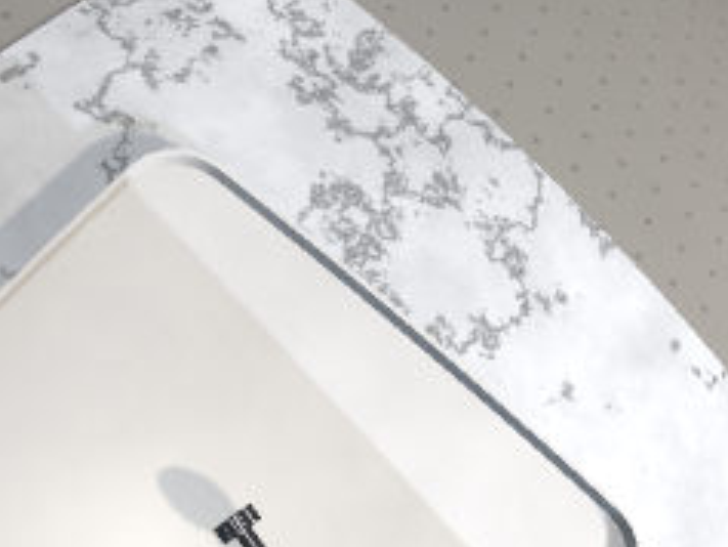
- How far is the tray at (271, 407) from where the picture was taken? A rough figure will do.
- About 25 cm.
- quick q: pixel (336, 539) farther from cam than pixel (364, 56)? Yes or no?
- No.
- Find the distance between pixel (302, 102) and the camera. A rough figure will do.
- About 31 cm.
- Of pixel (333, 465) and pixel (357, 29), which has the smaller depth?
- Pixel (333, 465).
- What's the camera depth reading for pixel (569, 324)? A rough figure will do.
- About 31 cm.
- How far does pixel (486, 318) lie from the point of view of this shot? A rough figure will do.
- About 30 cm.
